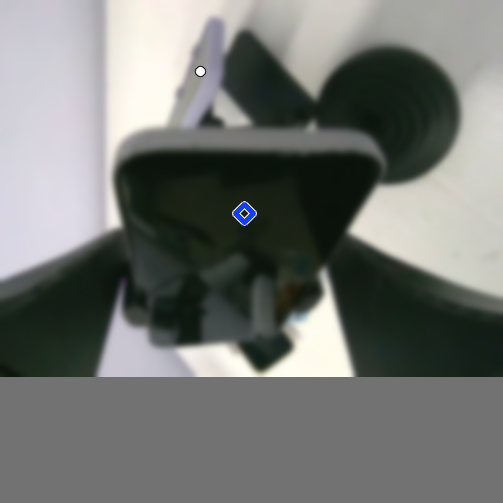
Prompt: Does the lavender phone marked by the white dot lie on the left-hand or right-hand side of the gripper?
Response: left

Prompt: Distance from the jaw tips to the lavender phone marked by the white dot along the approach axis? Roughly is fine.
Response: 14 cm

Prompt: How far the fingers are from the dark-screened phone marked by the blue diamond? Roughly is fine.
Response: 6 cm

